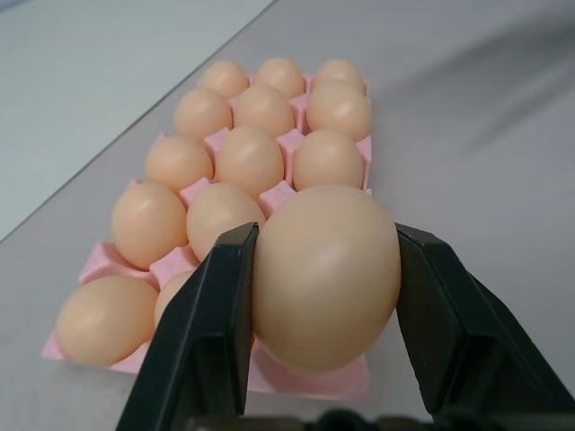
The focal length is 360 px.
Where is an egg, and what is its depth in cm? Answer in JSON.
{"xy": [326, 274], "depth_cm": 7.8}
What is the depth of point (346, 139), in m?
0.19
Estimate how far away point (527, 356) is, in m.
0.06
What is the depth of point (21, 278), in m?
0.20
